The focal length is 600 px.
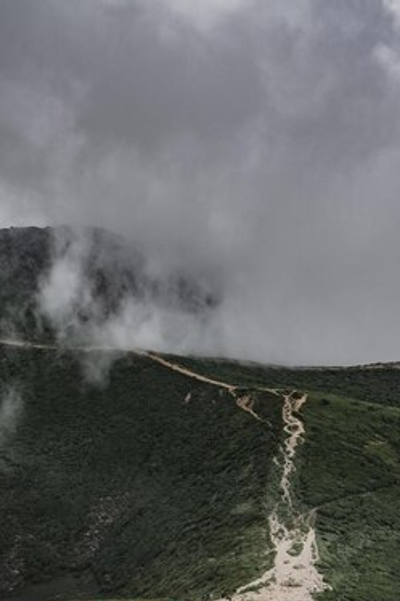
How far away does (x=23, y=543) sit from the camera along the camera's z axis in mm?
77644

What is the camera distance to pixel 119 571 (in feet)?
222

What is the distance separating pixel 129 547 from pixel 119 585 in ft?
28.9

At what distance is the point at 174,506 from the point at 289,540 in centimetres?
2438

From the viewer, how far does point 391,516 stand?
218 feet

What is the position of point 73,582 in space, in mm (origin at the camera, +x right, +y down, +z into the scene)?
(-14879, 33574, 69556)

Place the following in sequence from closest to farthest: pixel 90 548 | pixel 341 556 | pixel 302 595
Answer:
pixel 302 595
pixel 341 556
pixel 90 548

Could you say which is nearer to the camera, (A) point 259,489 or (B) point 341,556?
(B) point 341,556

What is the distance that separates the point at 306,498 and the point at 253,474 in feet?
32.4

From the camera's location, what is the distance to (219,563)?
179 feet

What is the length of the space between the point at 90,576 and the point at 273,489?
24.0 metres

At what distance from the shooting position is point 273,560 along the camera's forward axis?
52.4 metres

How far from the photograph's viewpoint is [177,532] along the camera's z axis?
69471 mm

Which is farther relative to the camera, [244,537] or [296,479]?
[296,479]

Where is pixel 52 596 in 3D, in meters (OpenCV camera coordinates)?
(-16.40, 33.36, 65.80)

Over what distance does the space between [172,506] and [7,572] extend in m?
21.4

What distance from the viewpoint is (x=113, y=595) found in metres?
61.6

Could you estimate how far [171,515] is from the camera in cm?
7563

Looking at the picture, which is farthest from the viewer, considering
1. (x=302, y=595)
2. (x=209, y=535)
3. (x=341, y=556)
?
(x=209, y=535)

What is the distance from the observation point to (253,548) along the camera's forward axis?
182ft

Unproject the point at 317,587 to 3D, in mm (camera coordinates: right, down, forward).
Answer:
(9433, 23312, 46861)

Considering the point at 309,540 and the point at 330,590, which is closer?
the point at 330,590

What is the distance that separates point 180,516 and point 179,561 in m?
13.2
